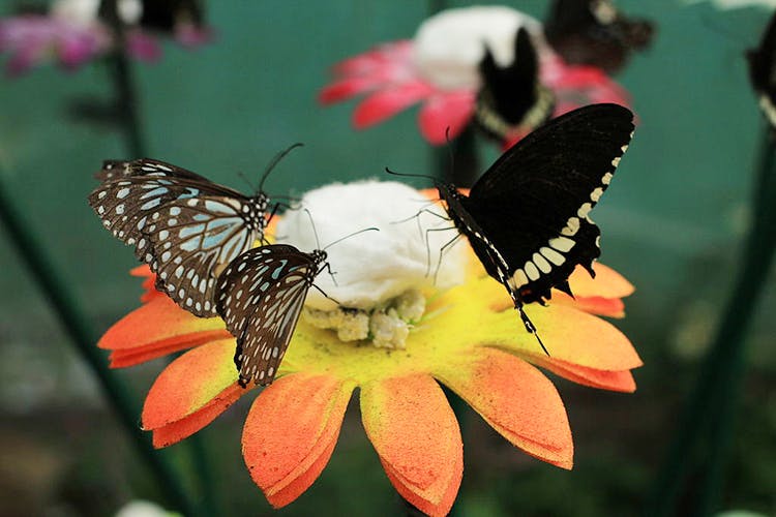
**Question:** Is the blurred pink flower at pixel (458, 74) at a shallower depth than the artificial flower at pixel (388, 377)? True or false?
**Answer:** false

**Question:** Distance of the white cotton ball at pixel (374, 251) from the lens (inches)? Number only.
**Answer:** 13.7

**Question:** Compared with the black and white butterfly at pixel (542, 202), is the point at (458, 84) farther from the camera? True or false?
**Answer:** true

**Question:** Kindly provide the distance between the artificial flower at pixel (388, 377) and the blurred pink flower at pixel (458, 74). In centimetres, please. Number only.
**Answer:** 23.7

